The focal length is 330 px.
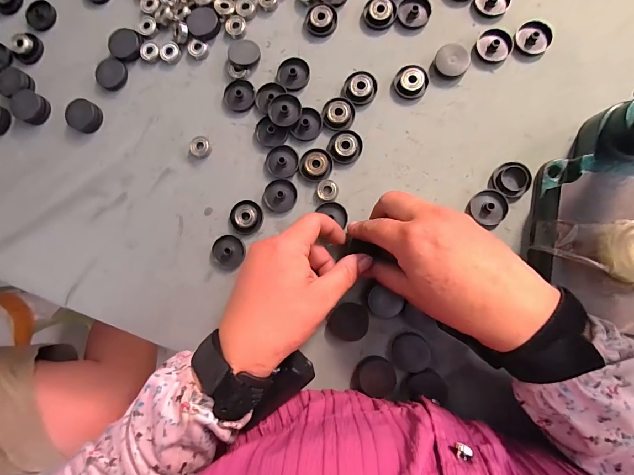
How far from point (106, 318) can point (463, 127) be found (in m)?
0.403

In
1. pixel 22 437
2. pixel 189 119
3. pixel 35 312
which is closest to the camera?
pixel 189 119

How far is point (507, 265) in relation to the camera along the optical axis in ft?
0.696

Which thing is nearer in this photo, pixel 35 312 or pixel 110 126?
pixel 110 126

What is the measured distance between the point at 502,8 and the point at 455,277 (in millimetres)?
290

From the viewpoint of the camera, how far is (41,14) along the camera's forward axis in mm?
366

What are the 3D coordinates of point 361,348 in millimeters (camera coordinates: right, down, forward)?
(42, 106, 311)

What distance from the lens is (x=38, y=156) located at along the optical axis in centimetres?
36.4

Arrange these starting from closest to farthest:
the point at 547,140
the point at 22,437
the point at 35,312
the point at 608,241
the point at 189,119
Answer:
the point at 608,241, the point at 547,140, the point at 189,119, the point at 22,437, the point at 35,312

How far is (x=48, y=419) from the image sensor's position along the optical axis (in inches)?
16.95

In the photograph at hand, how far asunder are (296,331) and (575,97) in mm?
336

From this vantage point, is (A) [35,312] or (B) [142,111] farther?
(A) [35,312]

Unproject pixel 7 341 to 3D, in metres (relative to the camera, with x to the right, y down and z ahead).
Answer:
(-0.576, 0.194, 0.607)

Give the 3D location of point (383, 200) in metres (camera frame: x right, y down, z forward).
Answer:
(0.055, -0.030, 0.268)

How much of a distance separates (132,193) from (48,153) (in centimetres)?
11.2

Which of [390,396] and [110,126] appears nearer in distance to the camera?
[390,396]

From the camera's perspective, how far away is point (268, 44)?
34.3 cm

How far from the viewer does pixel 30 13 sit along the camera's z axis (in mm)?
366

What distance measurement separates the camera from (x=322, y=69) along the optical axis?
0.336 metres

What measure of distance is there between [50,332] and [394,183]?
111.4 cm

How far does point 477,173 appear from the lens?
0.312m

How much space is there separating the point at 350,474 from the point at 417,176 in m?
0.250

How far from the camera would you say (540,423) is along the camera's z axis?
0.721 ft
